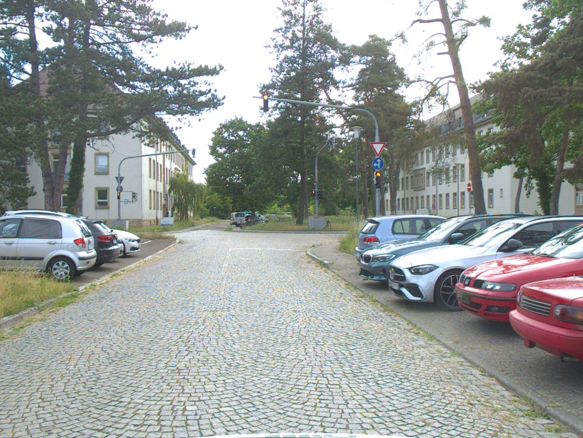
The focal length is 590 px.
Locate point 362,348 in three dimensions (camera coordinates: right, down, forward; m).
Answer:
(0.82, 1.43, 6.84)

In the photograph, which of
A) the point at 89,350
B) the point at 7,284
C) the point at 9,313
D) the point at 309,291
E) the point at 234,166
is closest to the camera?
the point at 89,350

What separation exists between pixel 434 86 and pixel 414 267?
26.6m

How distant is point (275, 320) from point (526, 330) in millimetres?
3651

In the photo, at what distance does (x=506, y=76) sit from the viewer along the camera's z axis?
16.3 m

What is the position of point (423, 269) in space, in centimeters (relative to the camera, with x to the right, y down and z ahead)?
(218, 80, 975)

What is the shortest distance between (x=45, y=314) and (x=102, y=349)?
11.8 feet

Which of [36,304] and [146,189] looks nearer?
[36,304]

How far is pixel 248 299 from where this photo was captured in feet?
34.9

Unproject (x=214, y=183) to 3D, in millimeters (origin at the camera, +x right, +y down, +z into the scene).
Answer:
(-9406, -4146, 71587)

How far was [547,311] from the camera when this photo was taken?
19.3 ft

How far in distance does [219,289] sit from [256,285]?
1009 millimetres

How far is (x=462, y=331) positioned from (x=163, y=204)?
72.5m

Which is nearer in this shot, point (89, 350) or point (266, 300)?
point (89, 350)

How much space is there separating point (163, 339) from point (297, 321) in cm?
207

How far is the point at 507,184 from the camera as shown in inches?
2604

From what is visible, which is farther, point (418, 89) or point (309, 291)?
point (418, 89)

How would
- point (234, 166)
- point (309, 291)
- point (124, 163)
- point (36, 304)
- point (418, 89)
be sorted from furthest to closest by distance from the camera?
point (234, 166) → point (124, 163) → point (418, 89) → point (309, 291) → point (36, 304)

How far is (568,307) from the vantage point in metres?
5.50

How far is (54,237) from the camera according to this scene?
44.9 feet

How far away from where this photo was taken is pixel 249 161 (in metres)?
68.9

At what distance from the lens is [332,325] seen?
823 cm

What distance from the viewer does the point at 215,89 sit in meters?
33.2
